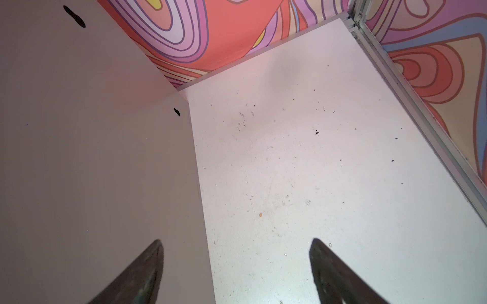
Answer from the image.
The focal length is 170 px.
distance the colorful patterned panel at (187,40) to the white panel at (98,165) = 38.6 cm.
